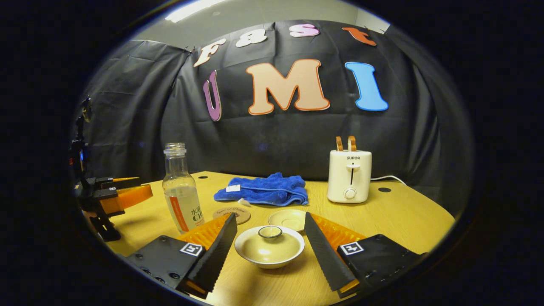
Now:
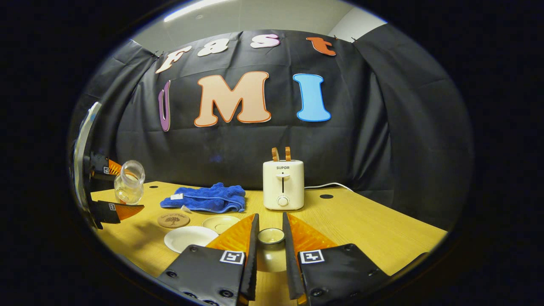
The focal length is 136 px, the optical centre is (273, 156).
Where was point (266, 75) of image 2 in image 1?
[318, 62]
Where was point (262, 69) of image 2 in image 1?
[312, 56]
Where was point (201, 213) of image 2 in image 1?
[262, 206]
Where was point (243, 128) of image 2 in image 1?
[301, 116]
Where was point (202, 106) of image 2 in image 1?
[255, 94]
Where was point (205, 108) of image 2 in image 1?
[259, 96]
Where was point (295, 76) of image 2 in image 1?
[346, 64]
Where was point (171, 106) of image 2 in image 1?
[221, 96]
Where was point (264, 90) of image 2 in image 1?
[319, 78]
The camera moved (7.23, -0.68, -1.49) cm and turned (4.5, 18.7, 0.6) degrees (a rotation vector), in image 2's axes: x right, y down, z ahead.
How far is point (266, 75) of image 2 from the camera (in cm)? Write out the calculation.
Match in image 1: (318, 62)
Lens distortion: too large to triangulate
Depth by eye ≈ 57.5 cm
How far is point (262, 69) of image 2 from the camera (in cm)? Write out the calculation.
Match in image 1: (312, 56)
Lens distortion: too large to triangulate
Depth by eye ≈ 57.5 cm
